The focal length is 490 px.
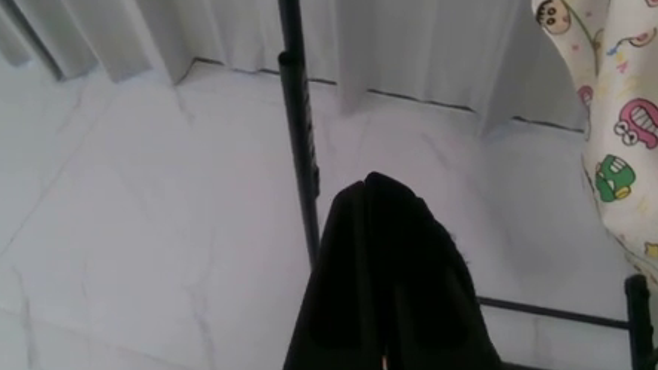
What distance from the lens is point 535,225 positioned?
1.246 metres

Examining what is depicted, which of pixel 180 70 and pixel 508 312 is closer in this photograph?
pixel 508 312

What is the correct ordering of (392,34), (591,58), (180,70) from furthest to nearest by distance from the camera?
(180,70) → (392,34) → (591,58)

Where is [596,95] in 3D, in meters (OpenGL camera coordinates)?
(0.305, 0.101, -0.552)

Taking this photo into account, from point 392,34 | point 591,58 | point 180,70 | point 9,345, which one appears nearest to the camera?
point 591,58

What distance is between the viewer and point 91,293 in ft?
3.837

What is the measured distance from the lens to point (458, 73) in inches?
53.66

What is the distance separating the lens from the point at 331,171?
1351 millimetres

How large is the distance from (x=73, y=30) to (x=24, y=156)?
400 mm

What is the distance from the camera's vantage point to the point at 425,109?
146.2cm

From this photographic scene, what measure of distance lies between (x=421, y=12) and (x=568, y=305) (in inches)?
31.75

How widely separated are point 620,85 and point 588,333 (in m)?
0.781

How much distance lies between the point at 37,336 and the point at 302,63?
1.014m

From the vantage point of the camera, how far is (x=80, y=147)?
140.9cm

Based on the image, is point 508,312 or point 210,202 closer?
point 508,312

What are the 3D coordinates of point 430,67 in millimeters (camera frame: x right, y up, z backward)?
(284, 329, -1372)

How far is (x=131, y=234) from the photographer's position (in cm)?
125.6

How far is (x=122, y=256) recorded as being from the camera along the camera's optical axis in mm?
1222

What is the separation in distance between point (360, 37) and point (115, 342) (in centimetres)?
98.6

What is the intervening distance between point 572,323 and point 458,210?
38.2cm

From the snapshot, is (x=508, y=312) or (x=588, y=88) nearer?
(x=588, y=88)

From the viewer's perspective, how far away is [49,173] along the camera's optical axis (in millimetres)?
1364

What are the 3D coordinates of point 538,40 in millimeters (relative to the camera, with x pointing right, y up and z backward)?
(526, 361, -1224)
